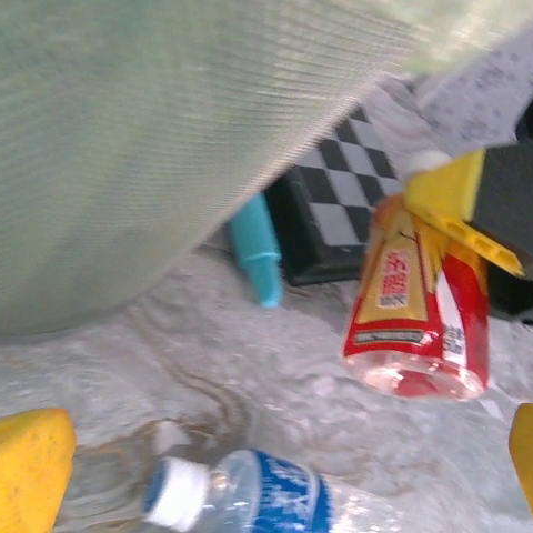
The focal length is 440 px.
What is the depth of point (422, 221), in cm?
20.7
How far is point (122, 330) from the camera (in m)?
0.270
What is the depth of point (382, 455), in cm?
34.6
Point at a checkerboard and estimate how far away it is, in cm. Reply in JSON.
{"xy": [323, 200], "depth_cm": 38.5}
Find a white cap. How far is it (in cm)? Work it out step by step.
Location: (178, 491)
Edge pixels: (149, 487), (205, 502)
Apparent size = sqrt((205 - 149)^2 + (502 - 487)^2) = 58 px
Real size ≈ 2.9 cm
Depth = focal length * real size / apparent size = 440 * 2.9 / 58 = 22.0 cm
